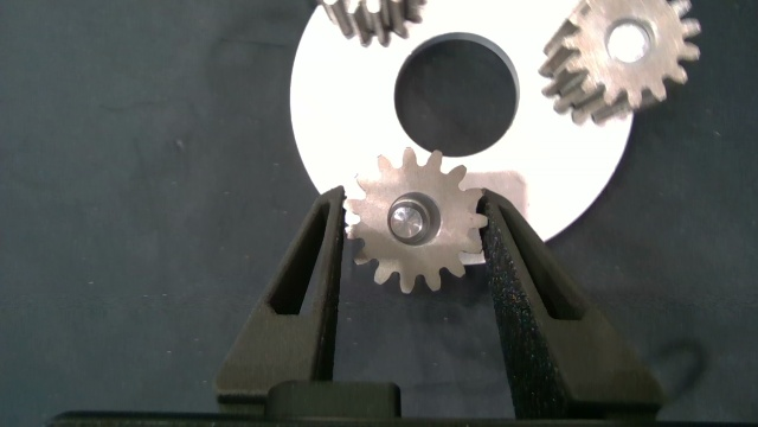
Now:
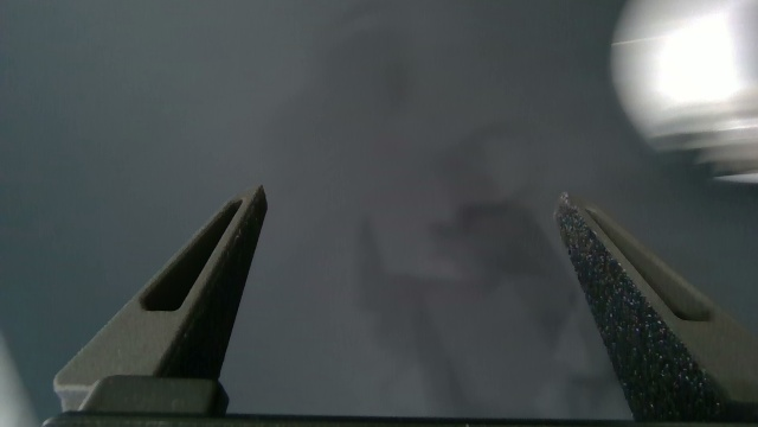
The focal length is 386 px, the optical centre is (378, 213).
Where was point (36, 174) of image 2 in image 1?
out of view
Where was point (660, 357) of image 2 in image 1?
on the gripper
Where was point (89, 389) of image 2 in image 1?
on the gripper
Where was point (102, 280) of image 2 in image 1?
out of view
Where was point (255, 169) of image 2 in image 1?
out of view
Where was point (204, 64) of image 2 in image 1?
out of view
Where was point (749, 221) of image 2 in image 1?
[489, 306]
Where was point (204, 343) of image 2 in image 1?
on the gripper
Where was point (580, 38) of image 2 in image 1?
[235, 142]
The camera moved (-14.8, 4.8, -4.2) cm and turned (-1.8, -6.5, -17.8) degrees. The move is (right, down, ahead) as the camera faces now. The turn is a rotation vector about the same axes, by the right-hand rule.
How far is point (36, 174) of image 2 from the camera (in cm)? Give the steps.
Same point in image 1: out of view, so can't triangulate
Depth: about 30.1 cm
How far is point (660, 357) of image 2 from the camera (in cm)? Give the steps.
Same point in image 1: it moves with the camera, so can't triangulate
Depth: about 7.8 cm
